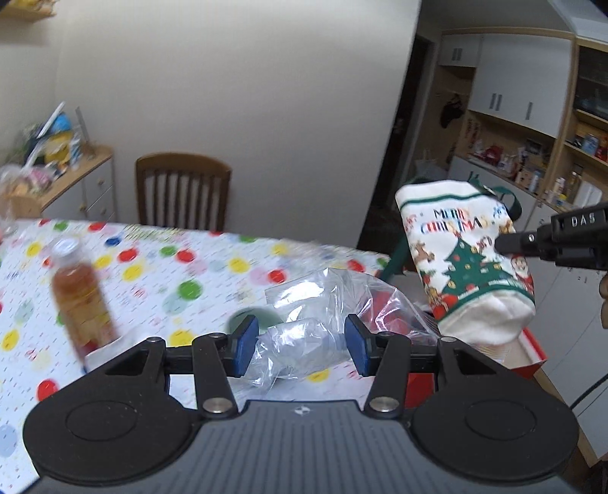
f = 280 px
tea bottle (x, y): (82, 300)
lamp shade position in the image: Lamp shade not visible
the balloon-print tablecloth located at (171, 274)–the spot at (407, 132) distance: 3.093 metres
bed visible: No
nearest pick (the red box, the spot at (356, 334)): The spot at (356, 334)
